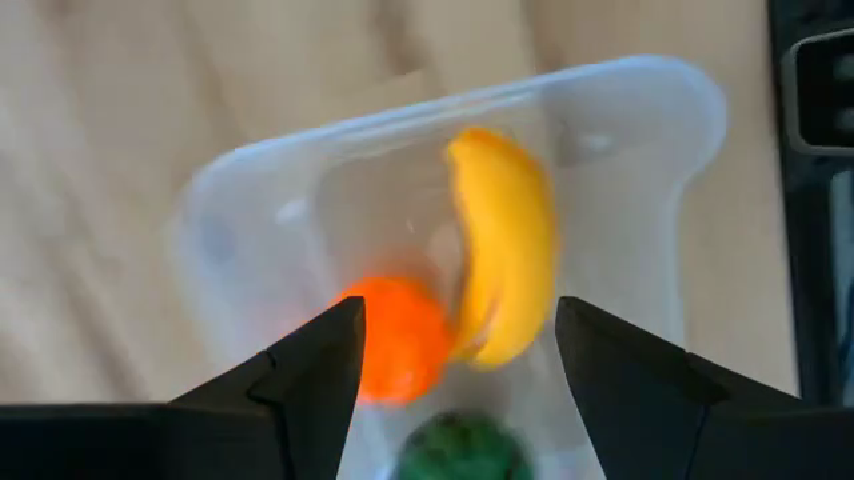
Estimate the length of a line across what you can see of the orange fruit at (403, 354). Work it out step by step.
True size ≈ 4.8 cm
Edge pixels: (386, 274), (413, 399)
Size in the image = √((413 - 386)² + (399 - 274)²) = 128 px
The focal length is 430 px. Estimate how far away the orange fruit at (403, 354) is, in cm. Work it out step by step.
Distance = focal length · true size / size in the image = 430 · 4.8 / 128 = 16.1 cm
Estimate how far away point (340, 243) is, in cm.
18.8
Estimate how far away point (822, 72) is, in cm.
17.3
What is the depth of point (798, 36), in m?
0.170
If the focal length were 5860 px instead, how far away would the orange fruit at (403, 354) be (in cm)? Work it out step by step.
Distance = focal length · true size / size in the image = 5860 · 4.8 / 128 = 219.8 cm
